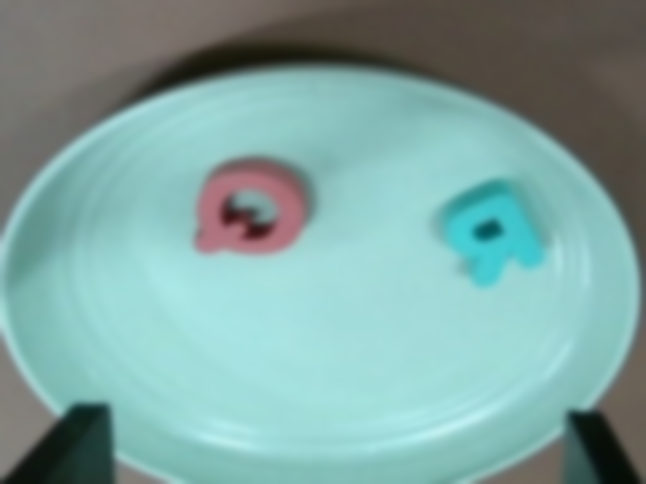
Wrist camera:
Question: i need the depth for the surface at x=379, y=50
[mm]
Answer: Approximately 207 mm.

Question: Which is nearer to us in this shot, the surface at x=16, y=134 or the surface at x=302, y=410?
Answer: The surface at x=16, y=134 is the nearer one.

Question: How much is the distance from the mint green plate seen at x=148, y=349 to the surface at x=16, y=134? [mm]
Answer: Estimated: 93 mm.

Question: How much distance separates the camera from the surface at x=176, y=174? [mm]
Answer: 235 mm, roughly.

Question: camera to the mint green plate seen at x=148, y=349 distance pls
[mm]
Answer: It's 286 mm away.

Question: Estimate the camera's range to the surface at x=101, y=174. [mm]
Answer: Roughly 230 mm.

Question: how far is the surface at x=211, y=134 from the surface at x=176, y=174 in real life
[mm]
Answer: Approximately 20 mm.

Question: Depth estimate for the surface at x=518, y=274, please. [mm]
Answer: 256 mm or so.

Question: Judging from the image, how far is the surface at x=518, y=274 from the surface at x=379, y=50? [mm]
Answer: About 96 mm, straight-line.

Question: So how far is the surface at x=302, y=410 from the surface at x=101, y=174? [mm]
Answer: Estimated: 130 mm.

